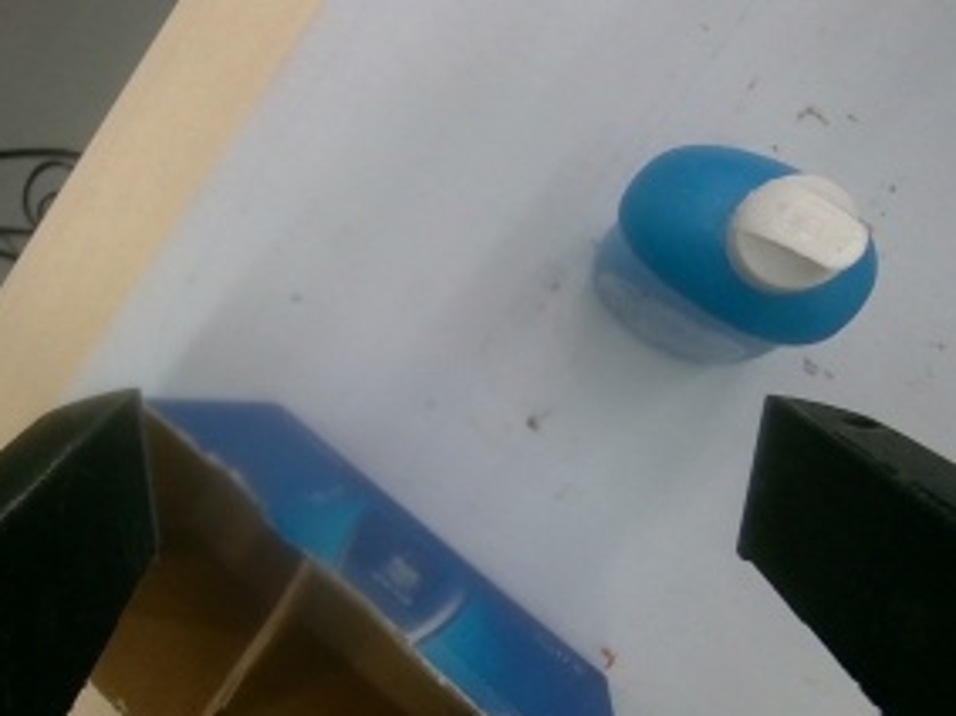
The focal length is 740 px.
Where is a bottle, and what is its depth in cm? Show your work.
Location: (734, 265)
Edge pixels: (618, 218), (859, 307)
Apparent size = √((859 - 618)² + (307 - 218)²) = 257 px
Physical size ≈ 7.9 cm
Distance = focal length · physical size / apparent size = 740 · 7.9 / 257 = 22.7 cm
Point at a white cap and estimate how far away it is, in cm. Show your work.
Location: (798, 238)
Edge pixels: (765, 183), (819, 280)
Apparent size = √((819 - 765)² + (280 - 183)²) = 111 px
Physical size ≈ 3.2 cm
Distance = focal length · physical size / apparent size = 740 · 3.2 / 111 = 21.3 cm
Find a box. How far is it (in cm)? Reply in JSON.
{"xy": [329, 667], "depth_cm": 41.3}
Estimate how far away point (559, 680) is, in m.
0.342
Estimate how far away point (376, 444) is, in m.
0.429
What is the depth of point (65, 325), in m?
0.491
